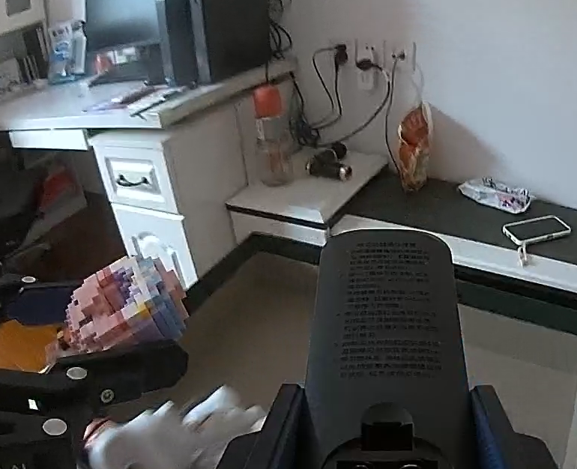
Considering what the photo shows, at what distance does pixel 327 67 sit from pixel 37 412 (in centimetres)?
128.0

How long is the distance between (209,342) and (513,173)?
1.047m

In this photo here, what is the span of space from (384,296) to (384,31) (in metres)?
1.175

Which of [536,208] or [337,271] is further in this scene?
[536,208]

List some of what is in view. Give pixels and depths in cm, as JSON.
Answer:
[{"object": "remote", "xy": [386, 368], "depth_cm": 10.5}]

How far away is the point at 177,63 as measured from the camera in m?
1.117

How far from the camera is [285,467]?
0.272 feet

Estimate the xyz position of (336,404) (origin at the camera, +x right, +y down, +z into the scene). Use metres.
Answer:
(0.010, 0.038, 0.098)

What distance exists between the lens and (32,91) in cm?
182.6

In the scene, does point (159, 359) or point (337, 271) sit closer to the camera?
point (337, 271)

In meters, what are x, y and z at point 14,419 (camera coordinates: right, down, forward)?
(-0.077, 0.046, 0.101)

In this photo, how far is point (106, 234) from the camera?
2060 mm

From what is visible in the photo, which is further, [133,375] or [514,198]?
[514,198]

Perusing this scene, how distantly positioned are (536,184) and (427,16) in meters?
0.533

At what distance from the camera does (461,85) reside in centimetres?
108.7

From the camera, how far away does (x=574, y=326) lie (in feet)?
0.840

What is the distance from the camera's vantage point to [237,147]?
3.915 feet

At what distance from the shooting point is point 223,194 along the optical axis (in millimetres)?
1194
